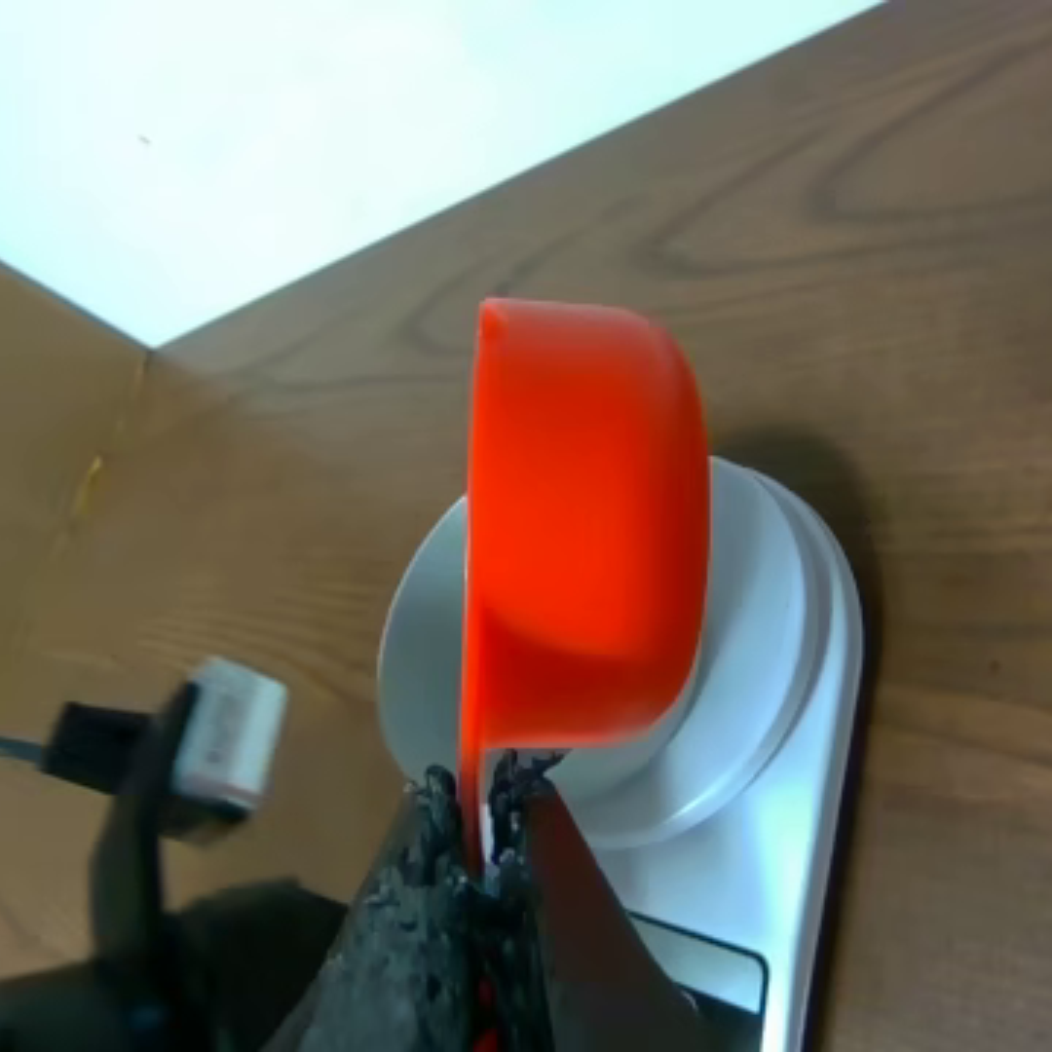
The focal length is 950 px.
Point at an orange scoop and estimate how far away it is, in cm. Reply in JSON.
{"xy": [585, 527], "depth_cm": 9.1}
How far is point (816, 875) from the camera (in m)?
0.266
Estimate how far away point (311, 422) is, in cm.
67.2
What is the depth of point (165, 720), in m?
0.252
